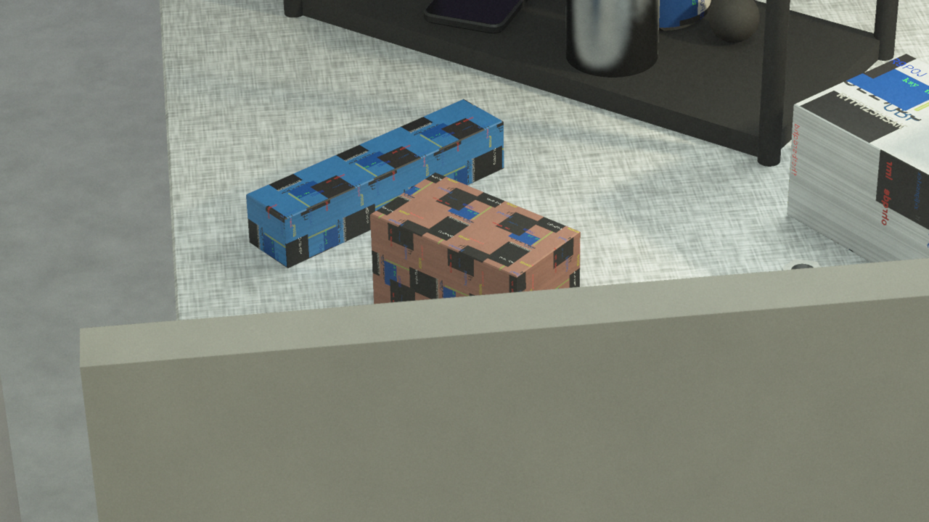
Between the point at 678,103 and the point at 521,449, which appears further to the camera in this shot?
the point at 678,103

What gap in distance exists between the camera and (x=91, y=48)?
3776 millimetres

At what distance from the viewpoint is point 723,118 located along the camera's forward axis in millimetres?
1899

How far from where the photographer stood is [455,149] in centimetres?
183.2

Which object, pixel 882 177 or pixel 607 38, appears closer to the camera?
pixel 882 177

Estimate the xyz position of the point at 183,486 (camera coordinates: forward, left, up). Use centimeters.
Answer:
(77.0, 8.5, -6.9)

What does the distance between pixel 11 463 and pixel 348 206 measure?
44.03 inches

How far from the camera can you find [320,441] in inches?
30.19

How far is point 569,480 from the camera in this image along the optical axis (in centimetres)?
78.7

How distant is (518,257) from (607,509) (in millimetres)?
841

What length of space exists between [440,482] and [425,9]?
128.4 centimetres

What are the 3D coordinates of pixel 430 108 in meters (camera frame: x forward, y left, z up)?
(1.954, 0.026, 0.118)

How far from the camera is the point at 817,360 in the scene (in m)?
0.774

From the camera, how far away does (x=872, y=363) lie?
30.58 inches

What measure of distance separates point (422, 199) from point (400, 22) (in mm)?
372

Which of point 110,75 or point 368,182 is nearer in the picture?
point 368,182

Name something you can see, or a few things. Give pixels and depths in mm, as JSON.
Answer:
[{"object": "box", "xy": [466, 246], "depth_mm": 1645}]

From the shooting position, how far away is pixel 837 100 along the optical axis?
1770 millimetres
